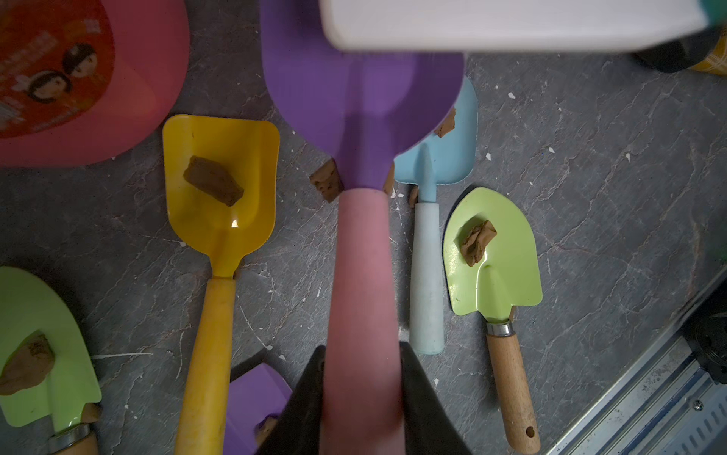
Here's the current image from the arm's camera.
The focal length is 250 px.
<question>what depth is the yellow trowel at (251, 165) at
Give it in centimetres.</question>
<answer>Roughly 17.7 centimeters.</answer>
<question>how far away is the spot at (197, 44) from the camera in this shot
Give it in centimetres.</question>
<answer>Roughly 17.2 centimeters.</answer>
<question>From where this photo was taken, how far away is the spot at (541, 177) in centimetres?</question>
<answer>Roughly 21.6 centimeters.</answer>
<question>what's the real distance the spot at (662, 307) to the yellow trowel at (251, 165)
Give it in centimetres.</question>
<answer>Roughly 38.8 centimeters.</answer>
